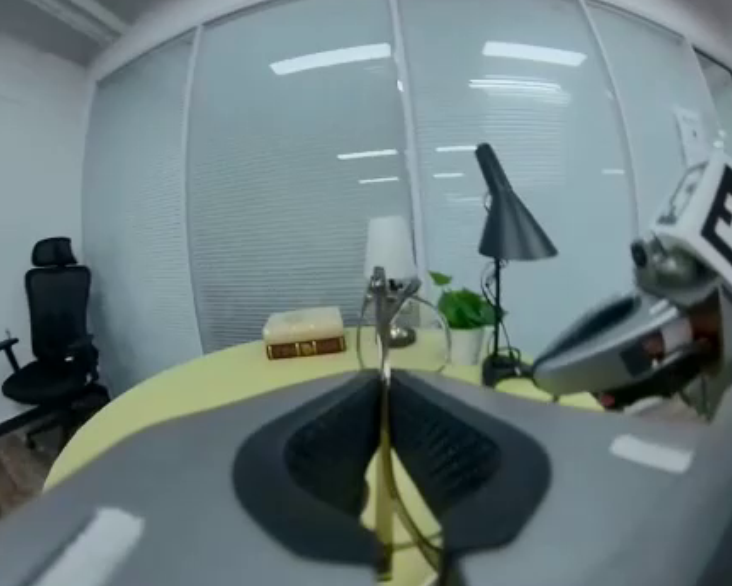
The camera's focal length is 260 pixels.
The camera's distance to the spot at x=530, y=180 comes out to 872 millimetres.
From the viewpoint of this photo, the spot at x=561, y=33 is 663 millimetres away.
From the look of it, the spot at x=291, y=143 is 944 millimetres from the camera.
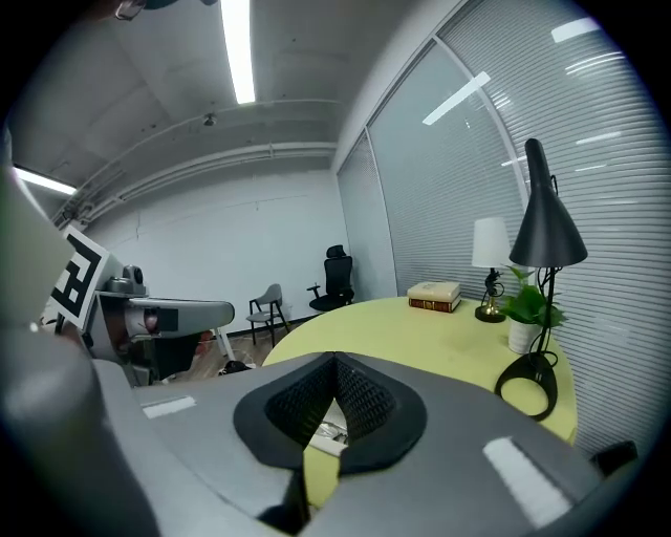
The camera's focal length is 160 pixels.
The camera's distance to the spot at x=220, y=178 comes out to 2128 millimetres.
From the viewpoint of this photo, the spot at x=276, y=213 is 2385 millimetres away.
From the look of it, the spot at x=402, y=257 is 1328 millimetres from the camera.
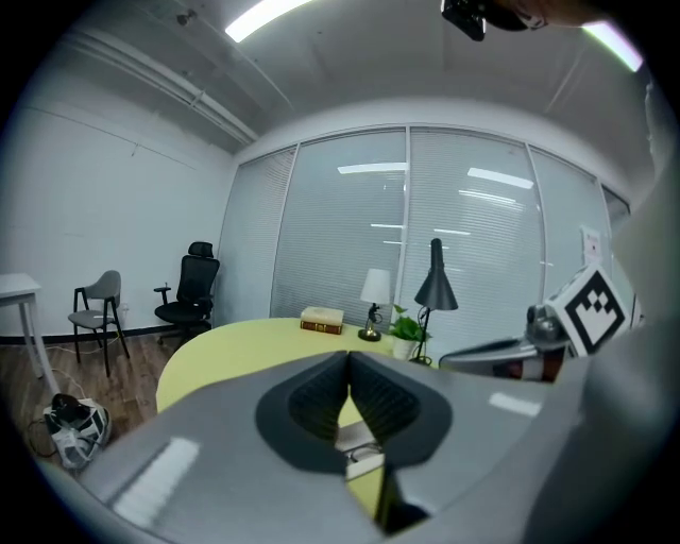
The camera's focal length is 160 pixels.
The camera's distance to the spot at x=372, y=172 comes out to 1147 millimetres.
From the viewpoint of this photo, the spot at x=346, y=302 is 1157 millimetres away.
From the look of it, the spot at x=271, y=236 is 1456 millimetres from the camera.
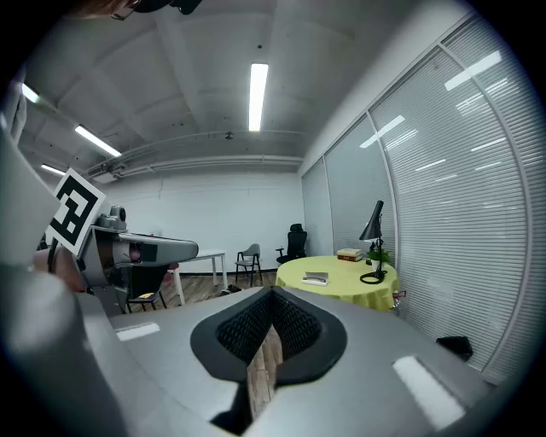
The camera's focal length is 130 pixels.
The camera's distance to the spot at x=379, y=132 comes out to 980 millimetres.
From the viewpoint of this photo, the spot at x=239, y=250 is 3031 millimetres away.
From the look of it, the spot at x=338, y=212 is 1846 millimetres from the camera.
